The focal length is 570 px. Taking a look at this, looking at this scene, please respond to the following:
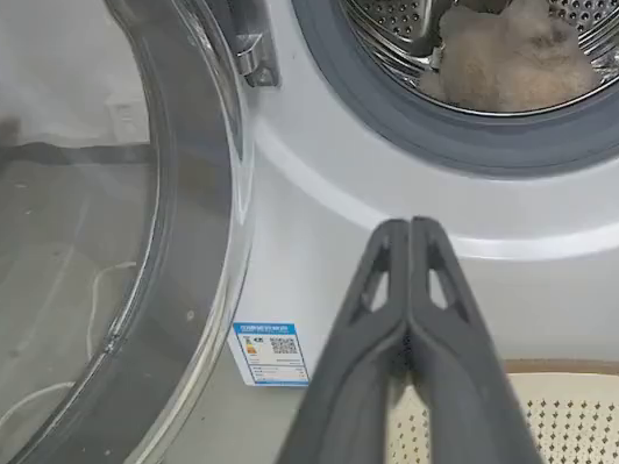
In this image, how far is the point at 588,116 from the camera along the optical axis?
17.57 inches

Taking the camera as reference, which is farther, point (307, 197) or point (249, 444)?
point (249, 444)

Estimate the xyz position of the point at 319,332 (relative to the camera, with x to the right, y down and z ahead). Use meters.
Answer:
(0.012, 0.106, 0.615)

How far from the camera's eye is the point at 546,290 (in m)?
0.514

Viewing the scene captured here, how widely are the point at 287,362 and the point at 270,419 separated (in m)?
0.085

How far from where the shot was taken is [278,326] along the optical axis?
0.625m

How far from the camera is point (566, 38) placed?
51.4cm

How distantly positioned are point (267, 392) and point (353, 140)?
1.260 feet

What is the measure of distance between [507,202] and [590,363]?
0.549 ft

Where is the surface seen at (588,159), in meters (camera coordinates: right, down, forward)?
(0.230, -0.059, 0.440)

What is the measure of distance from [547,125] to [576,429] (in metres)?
0.304

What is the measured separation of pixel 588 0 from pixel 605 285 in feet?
1.262

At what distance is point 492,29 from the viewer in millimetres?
601

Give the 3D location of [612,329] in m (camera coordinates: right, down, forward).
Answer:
(0.300, 0.100, 0.530)

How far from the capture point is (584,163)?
17.47 inches

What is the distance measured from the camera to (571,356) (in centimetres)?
56.4

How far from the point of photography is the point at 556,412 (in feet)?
1.737

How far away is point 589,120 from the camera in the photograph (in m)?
0.441

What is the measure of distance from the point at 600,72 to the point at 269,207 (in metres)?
0.353

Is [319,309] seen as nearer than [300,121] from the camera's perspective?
No

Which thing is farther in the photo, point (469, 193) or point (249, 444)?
point (249, 444)
